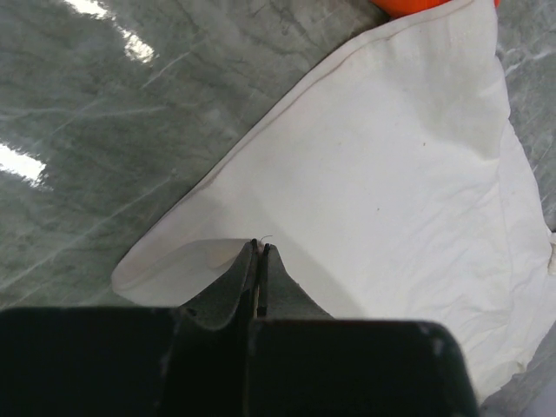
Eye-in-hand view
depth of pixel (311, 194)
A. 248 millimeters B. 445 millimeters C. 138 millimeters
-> A
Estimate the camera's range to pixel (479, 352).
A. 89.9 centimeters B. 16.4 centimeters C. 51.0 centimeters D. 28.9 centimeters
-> C
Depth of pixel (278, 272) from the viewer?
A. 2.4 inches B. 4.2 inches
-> B
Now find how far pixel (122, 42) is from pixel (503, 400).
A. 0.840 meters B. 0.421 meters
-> A
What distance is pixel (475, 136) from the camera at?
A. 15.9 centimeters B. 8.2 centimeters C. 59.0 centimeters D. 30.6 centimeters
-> D
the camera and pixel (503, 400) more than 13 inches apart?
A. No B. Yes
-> B
